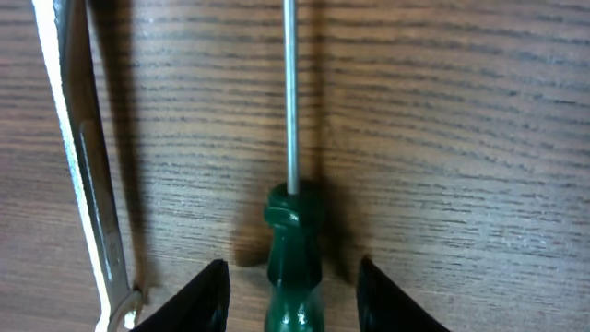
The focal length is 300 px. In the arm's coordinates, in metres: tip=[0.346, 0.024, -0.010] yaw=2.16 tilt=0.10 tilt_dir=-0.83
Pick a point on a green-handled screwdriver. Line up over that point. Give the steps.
Green-handled screwdriver: at (294, 244)
Going straight down, the gripper lands at: (291, 274)
Gap right in the picture ~ 0.002 m
Gap up in the picture ~ 0.019 m
Picture right, in the arm's axes = (cos(yaw), sin(yaw)) = (cos(2.16), sin(2.16)) = (-0.556, 0.831)
Picture up, in the arm's axes = (-sin(yaw), cos(yaw)) = (-0.831, -0.556)
Move = gap right * picture right + gap up * picture up = 0.002 * (-0.556, 0.831) + 0.019 * (-0.831, -0.556) = (-0.017, -0.009) m
New position = tip + move = (0.346, 0.024) + (-0.017, -0.009) = (0.329, 0.015) m
Length of the move = sqrt((-0.017)**2 + (-0.009)**2) = 0.019 m
Already lined up (within 0.02 m)? 0.019 < 0.02, so yes
